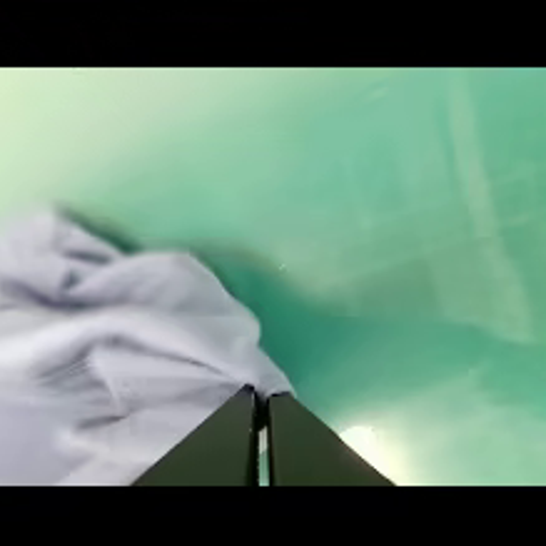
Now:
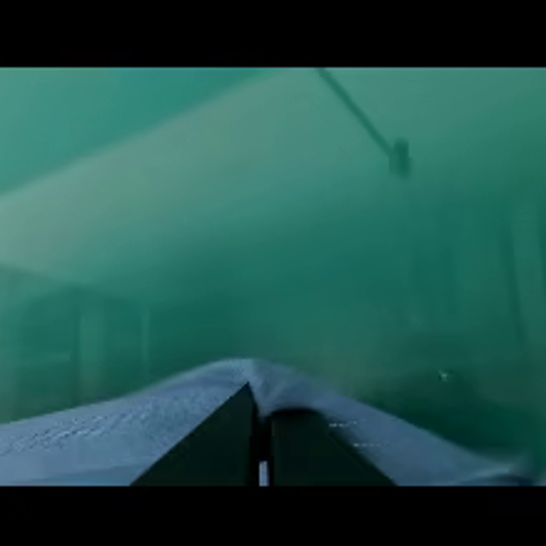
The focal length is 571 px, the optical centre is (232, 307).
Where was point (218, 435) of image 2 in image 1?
on the gripper
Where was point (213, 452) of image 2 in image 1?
on the gripper
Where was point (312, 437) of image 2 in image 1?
on the gripper
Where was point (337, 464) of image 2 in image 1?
on the gripper
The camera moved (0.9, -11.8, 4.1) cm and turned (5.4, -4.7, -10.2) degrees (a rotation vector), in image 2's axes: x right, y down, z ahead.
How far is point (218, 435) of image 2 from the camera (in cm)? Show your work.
In image 1: it moves with the camera, so can't triangulate
Depth ≈ 12.6 cm
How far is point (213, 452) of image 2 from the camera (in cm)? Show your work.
In image 1: it moves with the camera, so can't triangulate
Depth ≈ 11.7 cm
